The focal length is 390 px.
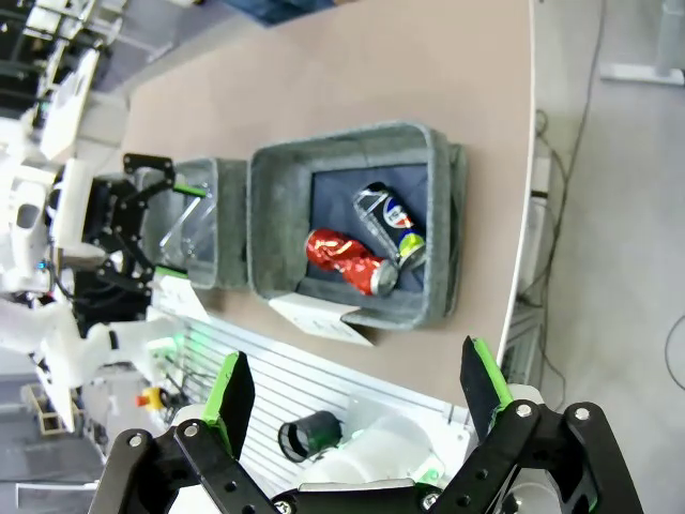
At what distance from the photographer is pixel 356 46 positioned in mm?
569

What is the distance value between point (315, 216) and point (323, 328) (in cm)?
17.5

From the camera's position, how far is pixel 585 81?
3.321 feet

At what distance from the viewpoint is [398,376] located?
1.668ft

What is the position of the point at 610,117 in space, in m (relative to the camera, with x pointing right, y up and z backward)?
(0.847, 0.466, -0.971)

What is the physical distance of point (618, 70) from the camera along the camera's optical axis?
0.932 m

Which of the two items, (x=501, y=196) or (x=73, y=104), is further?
(x=73, y=104)

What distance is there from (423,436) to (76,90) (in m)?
2.373

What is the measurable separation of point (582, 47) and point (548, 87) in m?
0.211

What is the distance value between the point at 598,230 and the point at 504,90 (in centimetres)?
82.1

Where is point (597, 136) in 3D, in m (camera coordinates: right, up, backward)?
(0.803, 0.403, -1.004)

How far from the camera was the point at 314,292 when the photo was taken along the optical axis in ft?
1.913

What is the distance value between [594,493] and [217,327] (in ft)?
3.189

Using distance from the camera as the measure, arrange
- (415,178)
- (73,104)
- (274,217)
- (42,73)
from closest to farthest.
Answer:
1. (415,178)
2. (274,217)
3. (73,104)
4. (42,73)

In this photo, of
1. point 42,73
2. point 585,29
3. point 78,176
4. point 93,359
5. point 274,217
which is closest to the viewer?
point 78,176

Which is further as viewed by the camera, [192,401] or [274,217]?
[192,401]

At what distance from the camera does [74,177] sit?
0.884 ft

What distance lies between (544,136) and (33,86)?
589.9 cm

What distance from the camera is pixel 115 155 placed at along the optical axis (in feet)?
6.151

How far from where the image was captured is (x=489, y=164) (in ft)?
1.464

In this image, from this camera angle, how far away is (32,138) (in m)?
4.126

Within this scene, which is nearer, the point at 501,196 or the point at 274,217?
the point at 501,196

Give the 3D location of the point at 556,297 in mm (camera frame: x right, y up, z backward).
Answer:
(659, -101, -1086)
